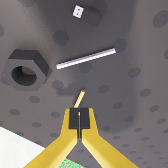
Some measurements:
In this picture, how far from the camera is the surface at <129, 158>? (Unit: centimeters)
That's 32.7 cm.
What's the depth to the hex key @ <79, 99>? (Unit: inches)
About 7.0 in from the camera.
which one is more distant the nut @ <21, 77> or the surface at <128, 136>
The surface at <128, 136> is further.
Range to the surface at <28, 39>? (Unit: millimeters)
Roughly 127 mm from the viewpoint.
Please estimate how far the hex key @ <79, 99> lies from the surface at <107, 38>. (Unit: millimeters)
Roughly 86 mm.
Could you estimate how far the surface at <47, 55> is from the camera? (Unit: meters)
About 0.139 m.
